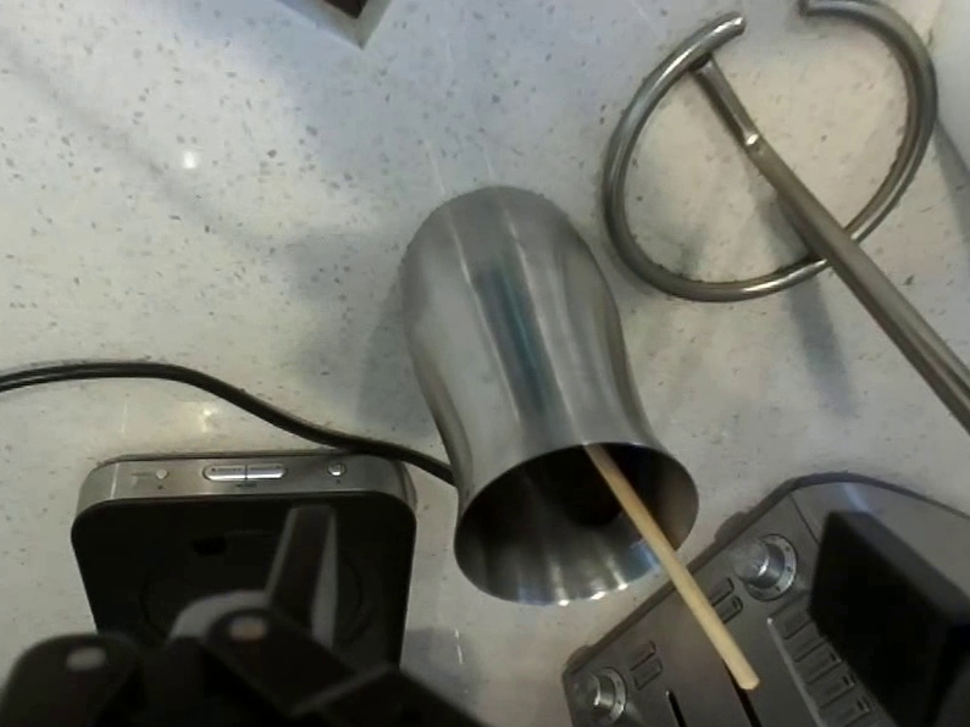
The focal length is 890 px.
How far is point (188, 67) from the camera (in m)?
0.330
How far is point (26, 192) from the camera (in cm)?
35.5
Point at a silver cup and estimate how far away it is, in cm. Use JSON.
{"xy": [510, 309], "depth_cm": 32.3}
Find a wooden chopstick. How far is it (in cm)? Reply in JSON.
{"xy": [726, 648], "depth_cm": 28.7}
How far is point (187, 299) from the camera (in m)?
0.399
